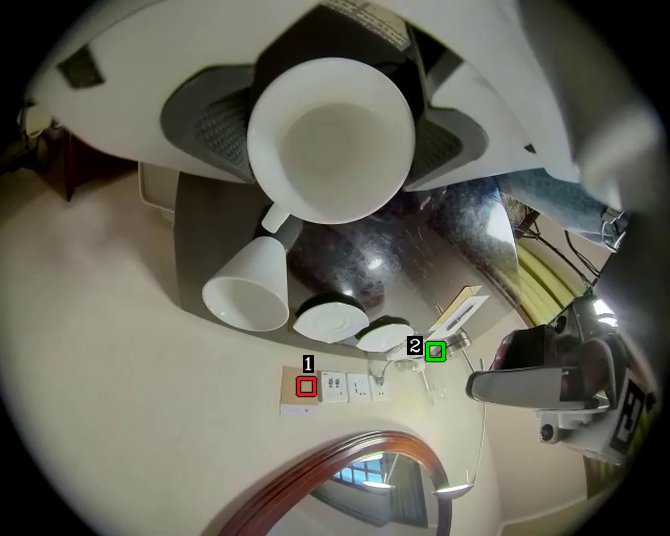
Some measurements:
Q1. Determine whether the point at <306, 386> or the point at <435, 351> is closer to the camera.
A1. The point at <306, 386> is in front.

